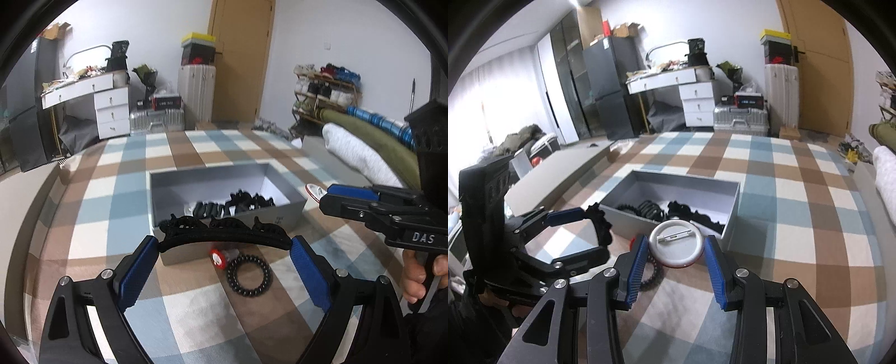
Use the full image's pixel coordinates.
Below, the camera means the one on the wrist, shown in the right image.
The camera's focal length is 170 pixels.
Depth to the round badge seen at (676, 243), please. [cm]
approximately 12.1 centimeters
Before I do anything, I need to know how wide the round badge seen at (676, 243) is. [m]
approximately 0.039 meters
